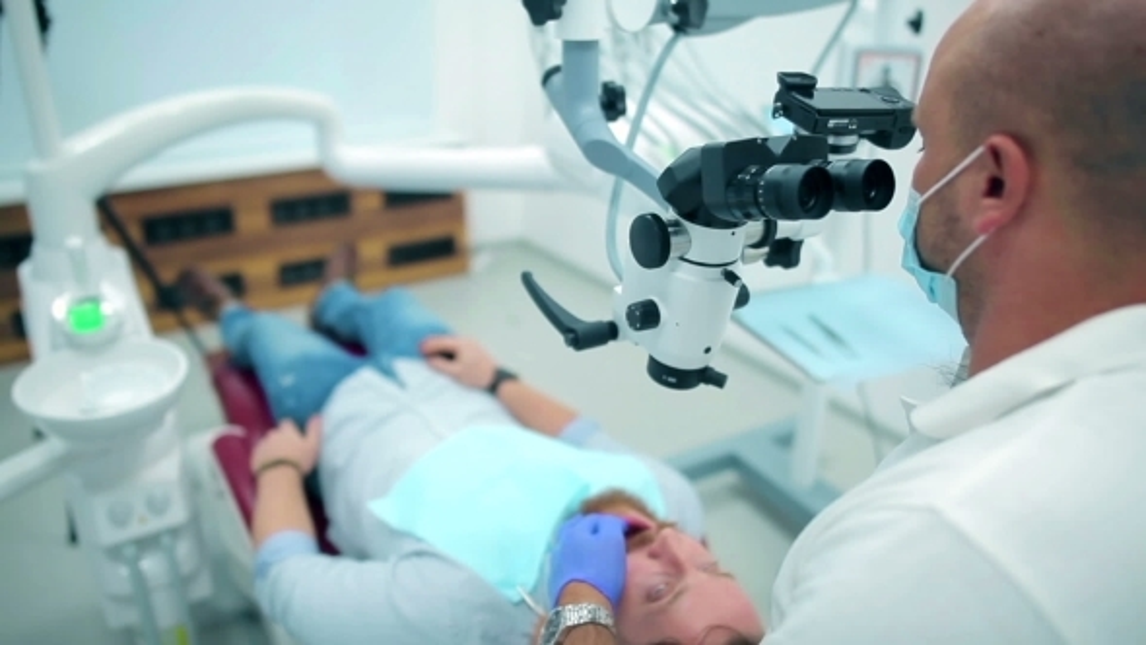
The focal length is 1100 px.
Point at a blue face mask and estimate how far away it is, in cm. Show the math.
Position in the image: (911, 257)
Edges: (935, 302), (941, 179)
Apparent size = √((941 − 935)² + (302 − 179)²) = 123 px
Physical size ≈ 10.4 cm
Distance from the camera = focal length × physical size / apparent size = 1100 × 10.4 / 123 = 93.0 cm
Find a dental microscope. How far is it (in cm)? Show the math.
Position in the image: (729, 218)
Edges: (570, 346), (892, 90)
Apparent size = √((892 − 570)² + (346 − 90)²) = 411 px
Physical size ≈ 33.3 cm
Distance from the camera = focal length × physical size / apparent size = 1100 × 33.3 / 411 = 89.1 cm
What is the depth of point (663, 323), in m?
0.93
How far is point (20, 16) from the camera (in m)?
1.35
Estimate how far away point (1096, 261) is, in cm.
77.9
